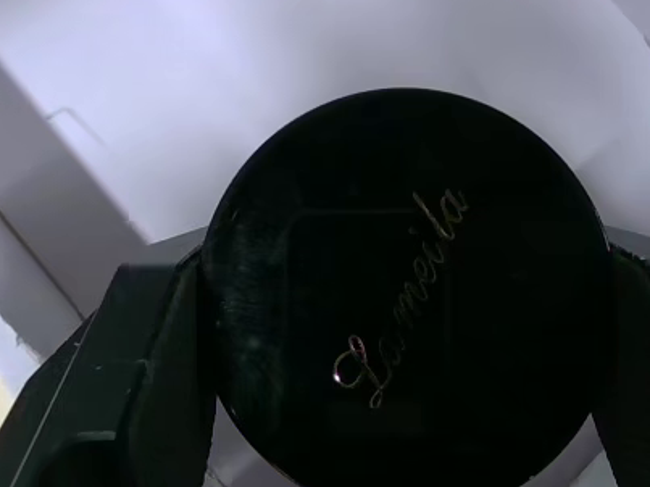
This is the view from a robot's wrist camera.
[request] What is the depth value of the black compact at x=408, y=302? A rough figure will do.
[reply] 8 cm.
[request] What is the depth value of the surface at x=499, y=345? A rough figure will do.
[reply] 8 cm.
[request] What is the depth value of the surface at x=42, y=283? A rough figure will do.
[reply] 12 cm.
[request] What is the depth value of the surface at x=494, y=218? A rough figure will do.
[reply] 8 cm.
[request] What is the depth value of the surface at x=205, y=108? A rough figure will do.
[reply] 14 cm.
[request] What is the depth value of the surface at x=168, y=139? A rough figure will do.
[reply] 14 cm.
